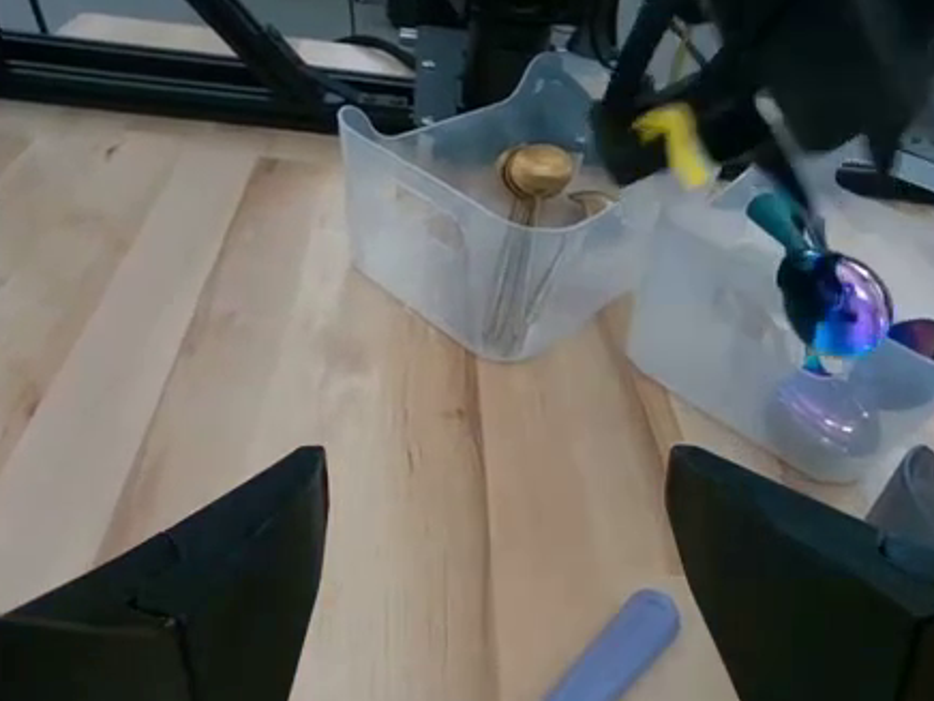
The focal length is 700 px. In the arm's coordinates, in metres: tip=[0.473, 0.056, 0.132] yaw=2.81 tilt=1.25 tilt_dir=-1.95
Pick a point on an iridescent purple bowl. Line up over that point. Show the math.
Iridescent purple bowl: pixel (827, 294)
Spot straight below the gripper: below the picture
Gap right in the picture ≈ 0.142 m
Gap up in the picture ≈ 0.142 m
Picture right, in the arm's axes = (cos(yaw), sin(yaw)) = (cos(2.81), sin(2.81)) = (-0.946, 0.326)
Picture up, in the arm's axes = (-sin(yaw), cos(yaw)) = (-0.326, -0.946)
Move = gap right * picture right + gap up * picture up = 0.142 * (-0.946, 0.326) + 0.142 * (-0.326, -0.946) = (-0.181, -0.088) m
Goal = tip + move = (0.473, 0.056) + (-0.181, -0.088) = (0.292, -0.032) m
Length of the move = sqrt((-0.181)^2 + (-0.088)^2) = 0.201 m
Lined up to begin with (within 0.02 m)? 0.201 >= 0.02, so no
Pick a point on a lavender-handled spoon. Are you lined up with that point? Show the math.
Lavender-handled spoon: pixel (605, 665)
Spot straight below the gripper: below the picture
Gap right in the picture ≈ 0.061 m
Gap up in the picture ≈ 0.037 m
Picture right, in the arm's axes = (cos(yaw), sin(yaw)) = (cos(2.81), sin(2.81)) = (-0.946, 0.326)
Picture up, in the arm's axes = (-sin(yaw), cos(yaw)) = (-0.326, -0.946)
Move = gap right * picture right + gap up * picture up = 0.061 * (-0.946, 0.326) + 0.037 * (-0.326, -0.946) = (-0.070, -0.015) m
Goal = tip + move = (0.473, 0.056) + (-0.070, -0.015) = (0.403, 0.041) m
Length of the move = sqrt((-0.070)^2 + (-0.015)^2) = 0.072 m
Lined up (within 0.02 m)? 0.072 >= 0.02, so no
